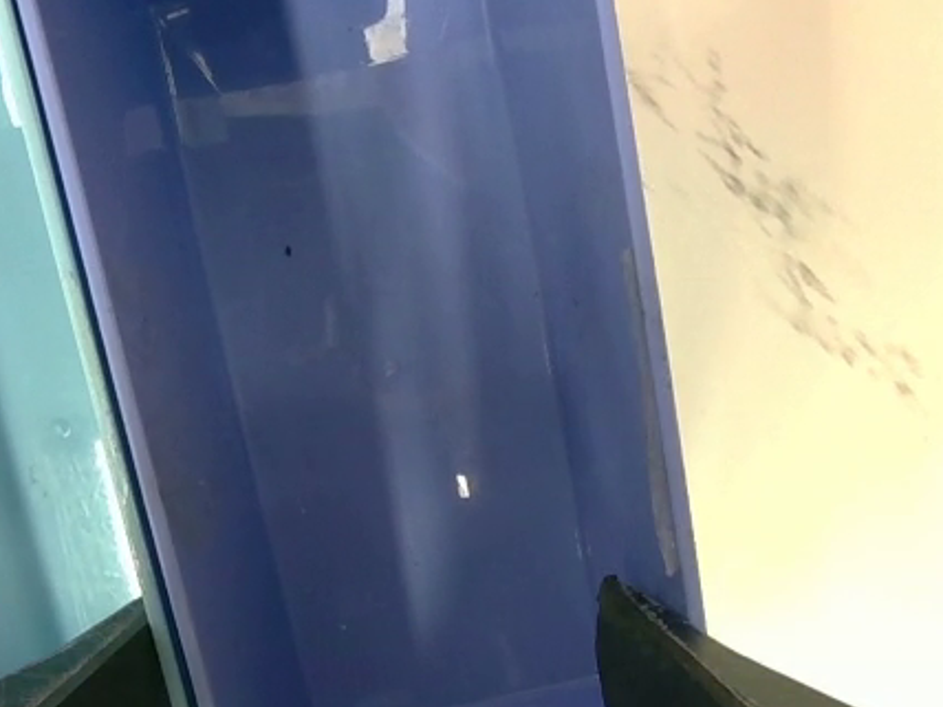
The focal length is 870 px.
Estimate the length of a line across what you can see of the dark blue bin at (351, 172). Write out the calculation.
Actual size ~ 7.4 cm
Edge pixels: (138, 472), (666, 372)
Apparent size = sqrt((666 - 138)**2 + (472 - 372)**2) = 537 px
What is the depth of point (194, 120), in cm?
17.7
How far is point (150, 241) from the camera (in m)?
0.142
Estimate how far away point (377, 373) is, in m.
0.184
